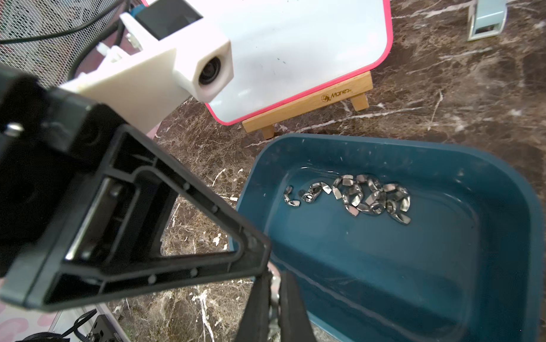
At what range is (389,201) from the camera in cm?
22.2

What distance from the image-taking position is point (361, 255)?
22.1 centimetres

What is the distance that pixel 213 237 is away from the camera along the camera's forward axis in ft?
1.126

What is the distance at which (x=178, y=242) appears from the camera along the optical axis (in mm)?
384

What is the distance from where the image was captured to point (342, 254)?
23.1cm

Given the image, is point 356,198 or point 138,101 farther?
point 356,198

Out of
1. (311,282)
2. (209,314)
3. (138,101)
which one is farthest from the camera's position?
(209,314)

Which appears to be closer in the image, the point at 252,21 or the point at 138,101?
the point at 138,101

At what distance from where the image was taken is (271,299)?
81 millimetres

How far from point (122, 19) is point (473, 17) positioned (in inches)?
13.84

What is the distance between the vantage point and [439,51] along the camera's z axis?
0.889 ft

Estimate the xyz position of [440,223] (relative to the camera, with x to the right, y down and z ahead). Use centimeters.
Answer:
(16.6, 4.8, 19.9)

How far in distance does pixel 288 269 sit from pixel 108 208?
0.220m

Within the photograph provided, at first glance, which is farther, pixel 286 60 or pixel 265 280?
pixel 286 60

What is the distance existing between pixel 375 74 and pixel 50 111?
0.353 m

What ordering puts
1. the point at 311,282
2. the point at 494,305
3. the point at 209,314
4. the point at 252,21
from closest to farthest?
the point at 494,305 < the point at 311,282 < the point at 252,21 < the point at 209,314

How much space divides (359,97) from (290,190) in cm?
15.5

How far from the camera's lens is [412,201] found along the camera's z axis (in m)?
0.217

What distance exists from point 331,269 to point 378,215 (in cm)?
7.9

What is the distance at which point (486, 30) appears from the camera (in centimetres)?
24.0

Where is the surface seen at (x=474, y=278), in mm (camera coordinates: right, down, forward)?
(172, 85, 172)

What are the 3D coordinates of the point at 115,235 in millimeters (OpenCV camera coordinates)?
(-61, 23, 75)

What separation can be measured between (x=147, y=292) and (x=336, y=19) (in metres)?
0.285
